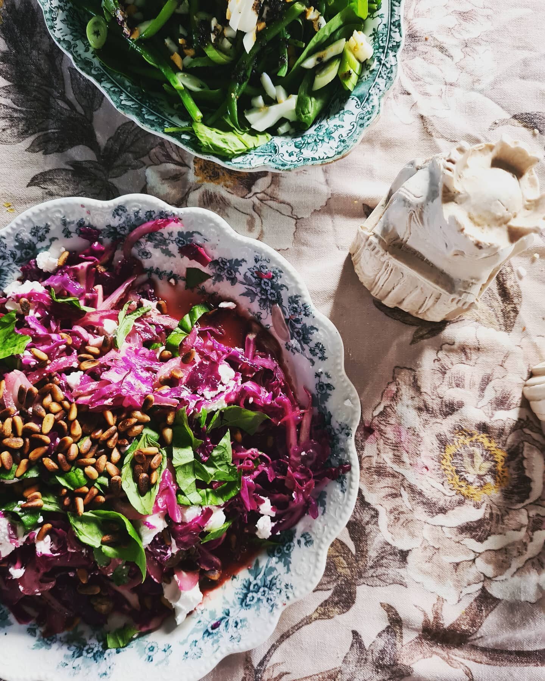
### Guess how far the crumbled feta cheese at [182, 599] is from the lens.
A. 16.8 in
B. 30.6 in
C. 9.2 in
A. 16.8 in

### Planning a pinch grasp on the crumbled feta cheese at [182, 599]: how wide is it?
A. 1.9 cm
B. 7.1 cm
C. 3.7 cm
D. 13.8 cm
A. 1.9 cm

